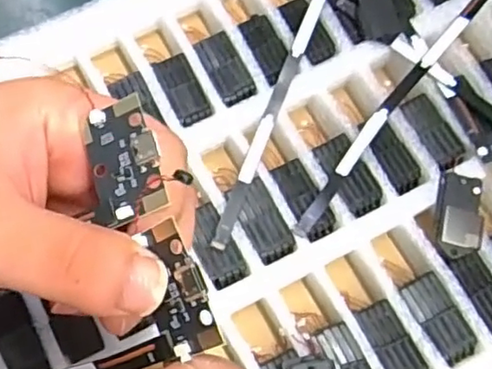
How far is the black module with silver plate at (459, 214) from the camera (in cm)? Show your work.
Edge pixels: (453, 171), (453, 258)
Real span ≈ 4.1 cm
Apparent span = 258 - 171 = 87 px
Focal length ≈ 610 px
Distance = focal length · real span / apparent span = 610 · 4.1 / 87 = 28.7 cm
